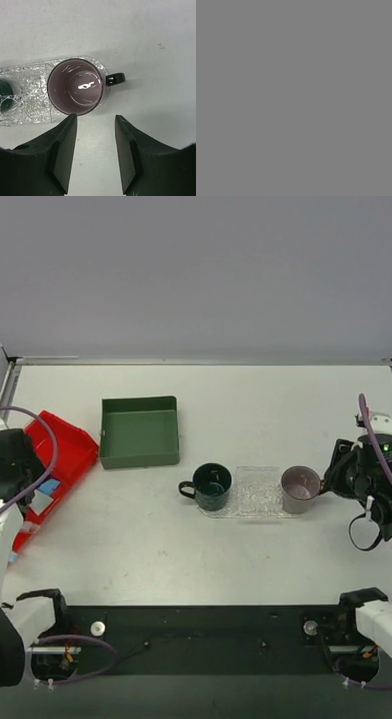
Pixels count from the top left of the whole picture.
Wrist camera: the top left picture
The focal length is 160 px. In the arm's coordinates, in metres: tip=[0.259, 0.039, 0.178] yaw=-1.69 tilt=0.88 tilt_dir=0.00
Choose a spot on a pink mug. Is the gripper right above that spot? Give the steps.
Pink mug: at (75, 98)
Going straight down, the gripper lands at: (108, 106)
Offset right in the picture ≈ -0.063 m
Offset up in the picture ≈ 0.017 m
Picture right, in the arm's axes = (cos(yaw), sin(yaw)) = (cos(-1.69), sin(-1.69)) = (-0.119, -0.993)
Picture up, in the arm's axes = (-sin(yaw), cos(yaw)) = (0.993, -0.119)
Move = offset right × picture right + offset up × picture up = -0.063 × (-0.119, -0.993) + 0.017 × (0.993, -0.119) = (0.024, 0.061) m
New position = tip + move = (0.259, 0.039) + (0.024, 0.061) = (0.283, 0.100) m
Distance to move = √(0.024² + 0.061²) = 0.066 m
Lined up (within 0.02 m)? 0.066 ≥ 0.02, so no
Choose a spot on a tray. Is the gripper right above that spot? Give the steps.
Tray: at (26, 94)
Going straight down, the gripper lands at: (108, 106)
Offset right in the picture ≈ -0.177 m
Offset up in the picture ≈ 0.026 m
Picture right, in the arm's axes = (cos(yaw), sin(yaw)) = (cos(-1.69), sin(-1.69)) = (-0.119, -0.993)
Picture up, in the arm's axes = (-sin(yaw), cos(yaw)) = (0.993, -0.119)
Move = offset right × picture right + offset up × picture up = -0.177 × (-0.119, -0.993) + 0.026 × (0.993, -0.119) = (0.047, 0.173) m
New position = tip + move = (0.259, 0.039) + (0.047, 0.173) = (0.306, 0.212) m
Distance to move = √(0.047² + 0.173²) = 0.179 m
Lined up (within 0.02 m)? 0.179 ≥ 0.02, so no
